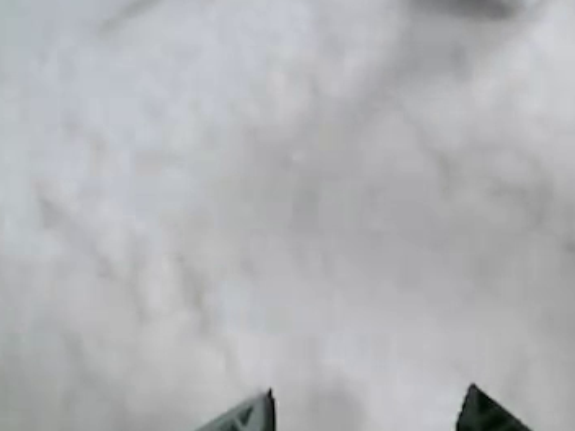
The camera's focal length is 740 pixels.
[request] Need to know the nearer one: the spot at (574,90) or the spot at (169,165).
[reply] The spot at (574,90).
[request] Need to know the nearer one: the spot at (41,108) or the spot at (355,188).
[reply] The spot at (355,188).
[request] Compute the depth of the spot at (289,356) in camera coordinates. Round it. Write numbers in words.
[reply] Seven inches.
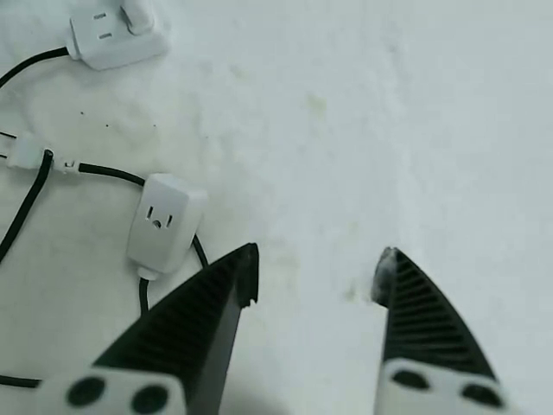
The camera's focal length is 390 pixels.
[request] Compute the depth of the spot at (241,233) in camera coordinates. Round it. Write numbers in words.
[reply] Nine inches.
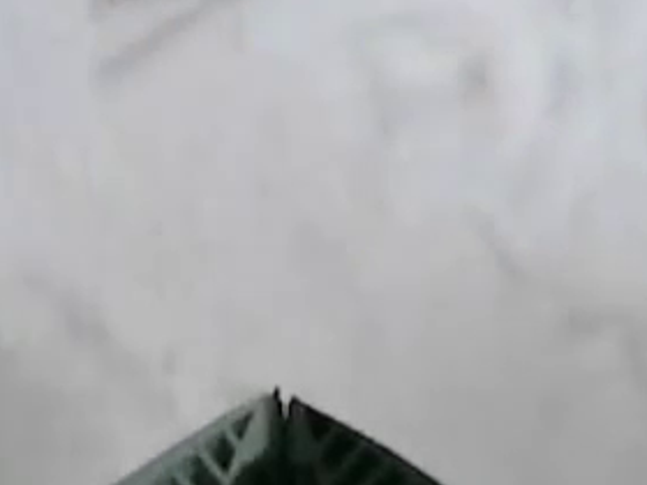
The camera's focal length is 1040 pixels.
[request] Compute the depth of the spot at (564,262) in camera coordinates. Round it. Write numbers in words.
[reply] Nine inches.
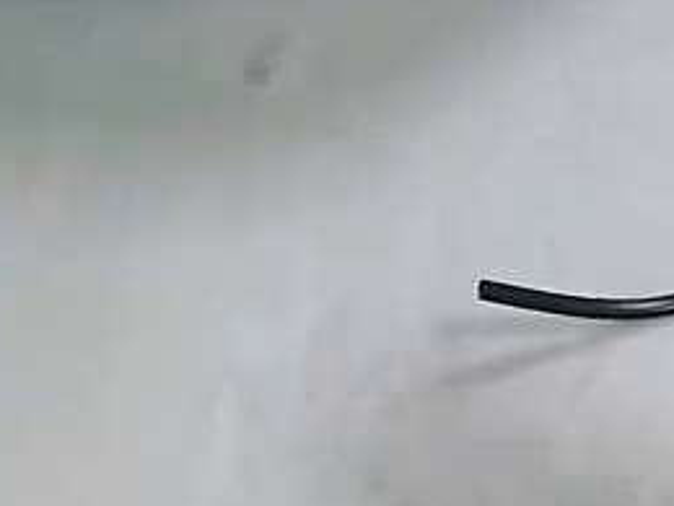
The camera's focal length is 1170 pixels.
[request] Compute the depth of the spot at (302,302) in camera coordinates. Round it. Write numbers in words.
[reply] Thirteen inches.
